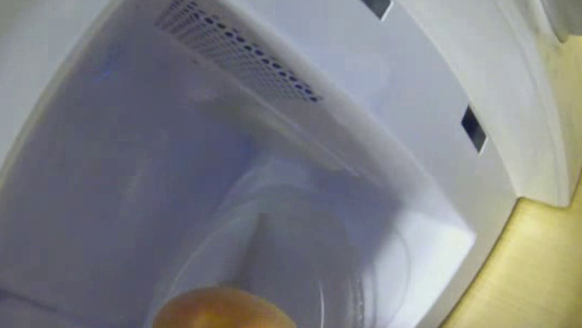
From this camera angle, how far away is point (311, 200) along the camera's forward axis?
0.729 feet

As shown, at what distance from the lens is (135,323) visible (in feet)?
0.849

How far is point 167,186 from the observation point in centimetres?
26.2

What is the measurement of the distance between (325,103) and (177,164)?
0.186 meters

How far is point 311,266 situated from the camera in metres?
0.196

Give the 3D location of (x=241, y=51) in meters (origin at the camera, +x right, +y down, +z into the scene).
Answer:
(-0.013, -0.038, 0.099)

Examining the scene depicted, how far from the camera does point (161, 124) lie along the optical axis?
0.247m

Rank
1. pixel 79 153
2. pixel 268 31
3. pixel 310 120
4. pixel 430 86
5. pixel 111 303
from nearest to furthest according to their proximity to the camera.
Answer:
1. pixel 268 31
2. pixel 430 86
3. pixel 310 120
4. pixel 79 153
5. pixel 111 303

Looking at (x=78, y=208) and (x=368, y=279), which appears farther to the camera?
(x=78, y=208)

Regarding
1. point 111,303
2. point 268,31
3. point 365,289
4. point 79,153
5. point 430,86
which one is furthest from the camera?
point 111,303

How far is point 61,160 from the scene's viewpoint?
0.208m

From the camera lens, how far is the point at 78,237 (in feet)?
0.739

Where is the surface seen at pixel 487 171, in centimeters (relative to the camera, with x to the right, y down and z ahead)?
(8.8, 0.2, 13.7)

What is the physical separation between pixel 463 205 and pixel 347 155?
0.057m

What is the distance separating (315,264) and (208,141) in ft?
0.462

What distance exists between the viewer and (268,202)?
0.247 m

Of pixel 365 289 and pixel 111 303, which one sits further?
pixel 111 303

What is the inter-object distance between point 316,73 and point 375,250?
0.122 meters

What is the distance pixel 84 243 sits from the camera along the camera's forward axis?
22.9 cm

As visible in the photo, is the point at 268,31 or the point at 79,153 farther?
the point at 79,153

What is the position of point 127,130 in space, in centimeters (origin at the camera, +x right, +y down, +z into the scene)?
(-11.8, -2.9, 23.3)

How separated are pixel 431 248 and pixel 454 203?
3.8 cm

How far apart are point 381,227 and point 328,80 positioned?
0.117 metres
